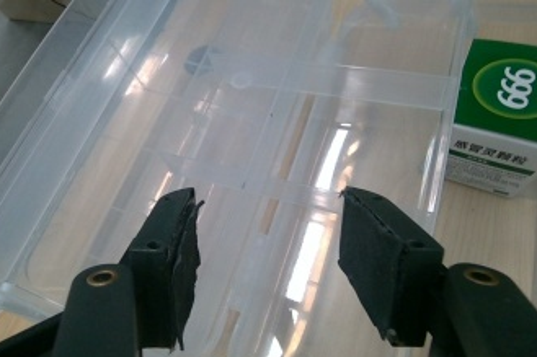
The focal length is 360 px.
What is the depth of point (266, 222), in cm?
34.1
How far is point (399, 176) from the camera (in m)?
0.324
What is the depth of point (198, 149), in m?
0.393
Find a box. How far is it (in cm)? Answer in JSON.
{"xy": [519, 77], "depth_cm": 25.9}
